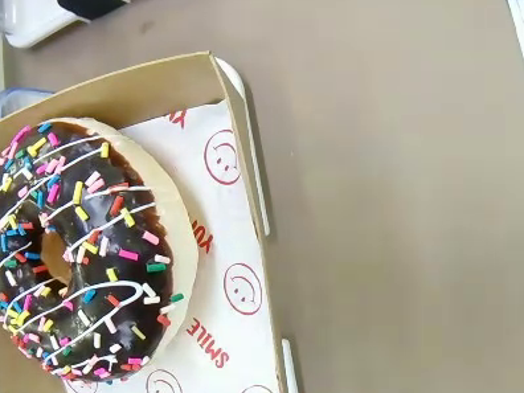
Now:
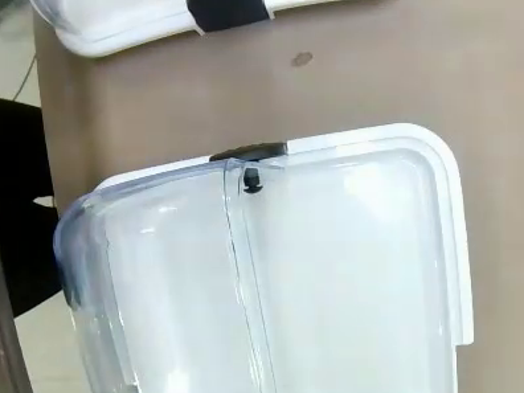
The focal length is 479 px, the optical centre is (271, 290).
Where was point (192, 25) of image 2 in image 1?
[76, 16]
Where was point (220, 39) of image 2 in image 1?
[100, 22]
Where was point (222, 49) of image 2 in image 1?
[101, 29]
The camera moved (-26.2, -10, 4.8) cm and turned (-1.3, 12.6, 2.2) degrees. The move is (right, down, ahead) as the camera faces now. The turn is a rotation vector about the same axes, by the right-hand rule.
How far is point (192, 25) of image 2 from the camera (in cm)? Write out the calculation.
Same point in image 1: (76, 16)
Lens distortion: too large to triangulate
Depth ≈ 33.5 cm
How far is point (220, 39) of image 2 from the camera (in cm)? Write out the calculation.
Same point in image 1: (100, 22)
Lens distortion: too large to triangulate
Depth ≈ 35.5 cm
